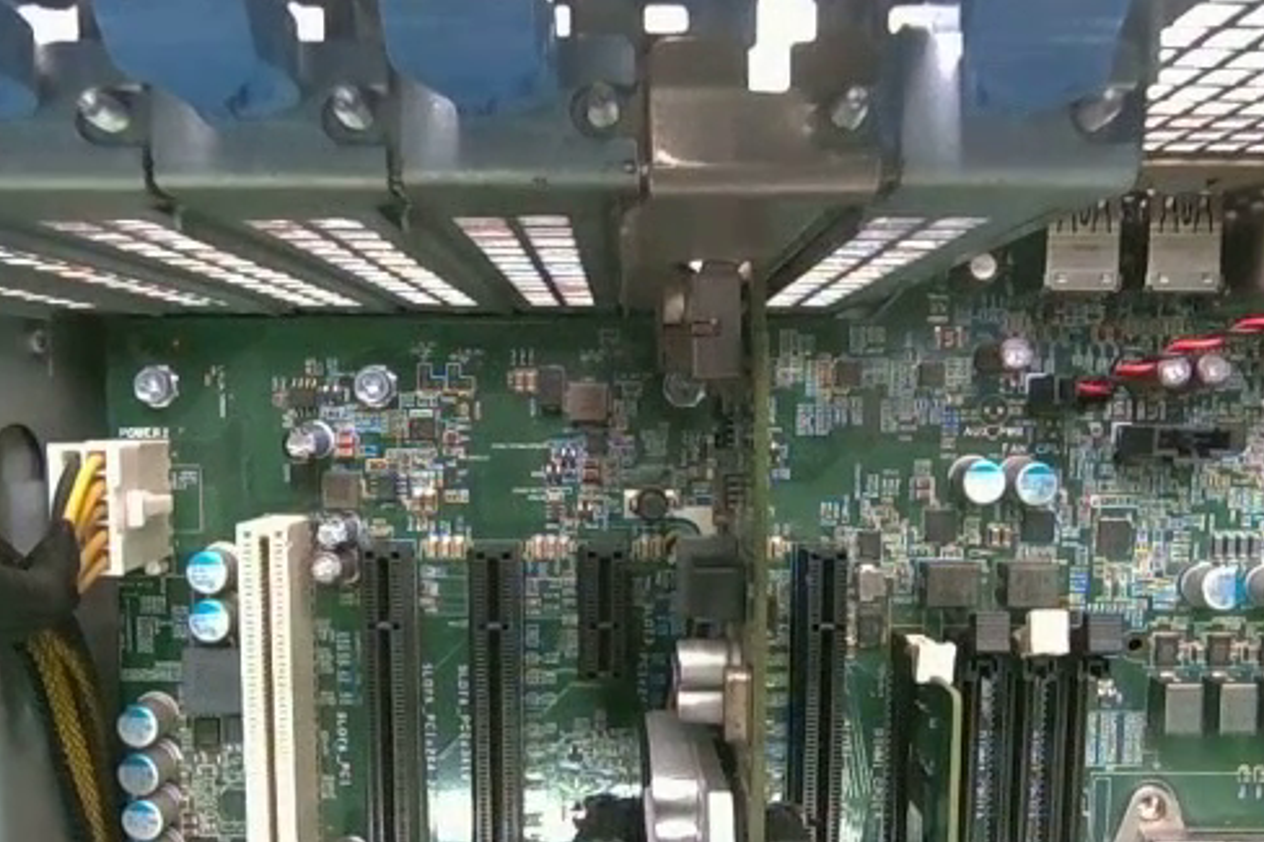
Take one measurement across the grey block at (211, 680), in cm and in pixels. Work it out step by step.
True size ≈ 1.3 cm
Edges: (211, 648), (211, 716)
Size in the image = 716 - 648 = 68 px
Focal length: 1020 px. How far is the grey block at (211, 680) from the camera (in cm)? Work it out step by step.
Distance from the camera = focal length × true size / size in the image = 1020 × 1.3 / 68 = 19.5 cm
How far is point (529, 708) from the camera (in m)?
0.199
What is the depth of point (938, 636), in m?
0.198
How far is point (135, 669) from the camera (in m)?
0.198
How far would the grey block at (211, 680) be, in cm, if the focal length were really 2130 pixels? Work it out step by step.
Distance from the camera = focal length × true size / size in the image = 2130 × 1.3 / 68 = 40.7 cm
